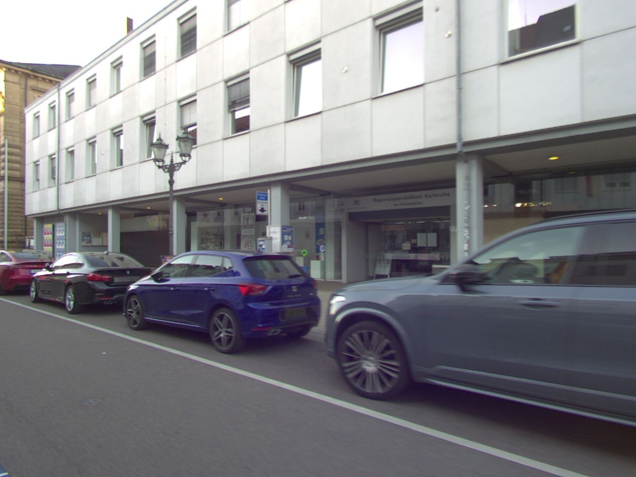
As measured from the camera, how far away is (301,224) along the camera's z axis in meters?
19.6

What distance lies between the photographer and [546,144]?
9171 mm

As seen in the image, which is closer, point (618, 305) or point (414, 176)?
point (618, 305)

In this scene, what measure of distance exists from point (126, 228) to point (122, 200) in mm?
7066

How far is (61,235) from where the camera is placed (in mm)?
27056

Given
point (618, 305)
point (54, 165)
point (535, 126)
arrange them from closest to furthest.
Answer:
1. point (618, 305)
2. point (535, 126)
3. point (54, 165)

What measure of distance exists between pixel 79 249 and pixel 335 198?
61.6ft

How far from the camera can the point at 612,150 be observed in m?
9.65

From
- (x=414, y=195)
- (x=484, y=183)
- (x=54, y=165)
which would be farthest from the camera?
(x=54, y=165)

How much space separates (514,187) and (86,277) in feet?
37.6

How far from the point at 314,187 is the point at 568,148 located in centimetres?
775

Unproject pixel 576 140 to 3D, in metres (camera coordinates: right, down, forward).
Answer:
(5.35, -1.98, 8.90)

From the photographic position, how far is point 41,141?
27.8 metres

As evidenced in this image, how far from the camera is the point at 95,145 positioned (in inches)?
923

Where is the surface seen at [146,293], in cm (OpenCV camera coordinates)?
(-297, 93, 695)

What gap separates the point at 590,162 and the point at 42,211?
31.0 meters

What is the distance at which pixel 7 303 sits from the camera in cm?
1074

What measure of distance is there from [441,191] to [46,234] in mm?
28571

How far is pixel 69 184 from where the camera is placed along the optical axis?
2449cm

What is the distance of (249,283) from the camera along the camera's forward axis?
18.4ft

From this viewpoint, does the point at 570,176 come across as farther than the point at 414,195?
No

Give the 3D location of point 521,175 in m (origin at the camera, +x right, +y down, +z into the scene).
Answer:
(5.84, -1.77, 12.24)
